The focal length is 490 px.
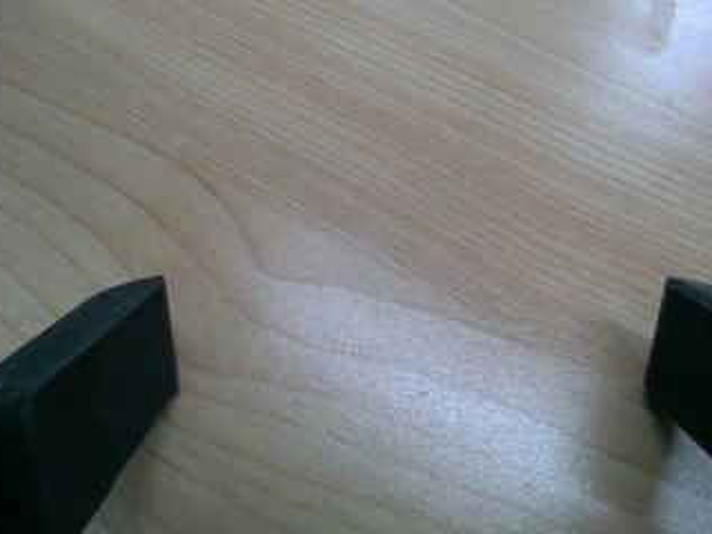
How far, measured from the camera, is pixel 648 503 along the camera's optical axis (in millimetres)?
86

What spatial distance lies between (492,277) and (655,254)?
1.50 inches

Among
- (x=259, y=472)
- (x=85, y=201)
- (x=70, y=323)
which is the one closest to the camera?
(x=70, y=323)

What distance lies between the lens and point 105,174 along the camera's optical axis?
0.396 feet

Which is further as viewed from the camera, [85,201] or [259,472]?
[85,201]

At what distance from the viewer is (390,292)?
105mm

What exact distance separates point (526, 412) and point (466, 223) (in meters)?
0.04

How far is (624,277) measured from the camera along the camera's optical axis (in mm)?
105

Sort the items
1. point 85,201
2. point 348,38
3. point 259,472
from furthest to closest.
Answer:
1. point 348,38
2. point 85,201
3. point 259,472

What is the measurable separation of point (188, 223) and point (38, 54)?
0.255 ft

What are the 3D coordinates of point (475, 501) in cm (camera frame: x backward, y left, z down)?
(-8.7, -2.2, 4.2)

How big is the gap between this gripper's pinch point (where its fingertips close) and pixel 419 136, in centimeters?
4.2

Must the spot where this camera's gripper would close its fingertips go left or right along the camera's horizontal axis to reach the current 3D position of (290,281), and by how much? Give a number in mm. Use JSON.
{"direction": "left", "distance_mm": 26}

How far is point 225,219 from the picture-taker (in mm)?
114

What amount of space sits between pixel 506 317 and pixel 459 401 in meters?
0.02

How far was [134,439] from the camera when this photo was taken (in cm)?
7.4

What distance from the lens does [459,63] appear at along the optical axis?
13.5cm

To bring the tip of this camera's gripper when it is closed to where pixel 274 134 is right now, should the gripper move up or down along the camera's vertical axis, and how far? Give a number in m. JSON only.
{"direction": "up", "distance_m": 0.041}

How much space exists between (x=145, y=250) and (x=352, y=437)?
0.06 meters

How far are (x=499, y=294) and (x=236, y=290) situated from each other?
57mm

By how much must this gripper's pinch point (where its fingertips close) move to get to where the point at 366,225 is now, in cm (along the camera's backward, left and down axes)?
(0.0, 0.9, -1.6)

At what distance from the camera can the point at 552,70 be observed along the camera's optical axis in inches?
5.26

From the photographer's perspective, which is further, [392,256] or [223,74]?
[223,74]

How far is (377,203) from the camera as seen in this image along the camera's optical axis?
0.12 m

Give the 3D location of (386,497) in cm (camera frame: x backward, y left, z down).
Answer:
(-8.7, -0.5, 4.2)

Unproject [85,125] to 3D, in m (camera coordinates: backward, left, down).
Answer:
(-0.128, 0.071, -0.037)
